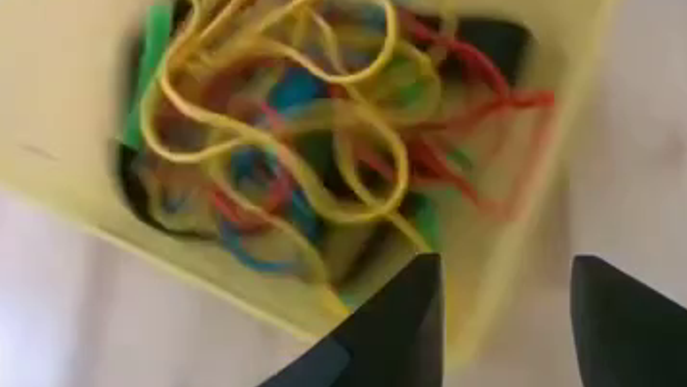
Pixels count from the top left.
further back: point (530, 62) or point (418, 343) = Point (530, 62).
distant one of point (410, 226), point (666, 364) = Point (410, 226).
distance from point (445, 257) to point (530, 62) = 73 millimetres.
distance from camera to point (372, 29) = 202 millimetres.
measured depth of point (543, 95) = 195 millimetres.
point (445, 257) z-depth = 196 millimetres.
